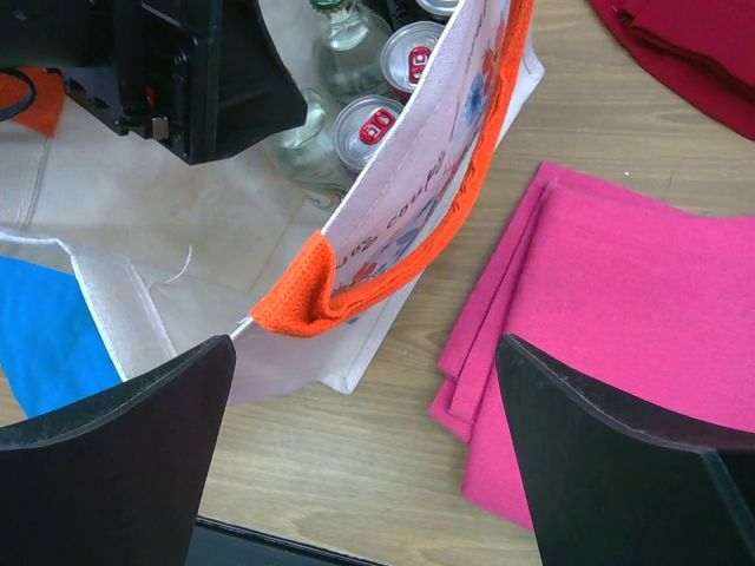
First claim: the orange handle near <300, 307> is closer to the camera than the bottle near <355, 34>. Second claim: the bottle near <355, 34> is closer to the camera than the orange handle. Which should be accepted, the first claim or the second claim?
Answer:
the first claim
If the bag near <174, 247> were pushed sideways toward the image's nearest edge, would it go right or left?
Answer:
left
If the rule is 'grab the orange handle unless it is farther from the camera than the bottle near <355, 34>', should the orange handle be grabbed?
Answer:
yes
